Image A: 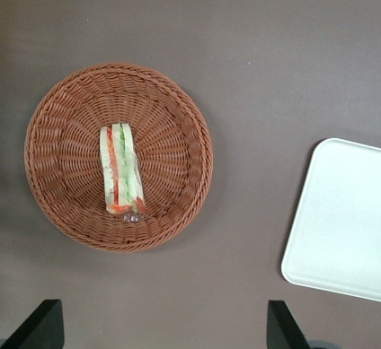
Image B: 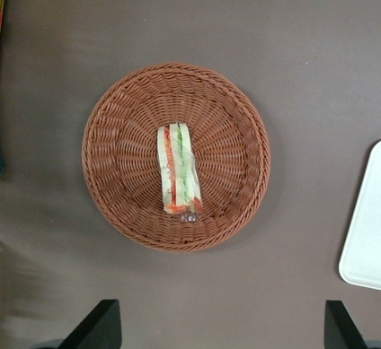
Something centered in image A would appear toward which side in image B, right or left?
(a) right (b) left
(a) right
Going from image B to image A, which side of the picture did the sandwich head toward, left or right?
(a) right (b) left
(b) left
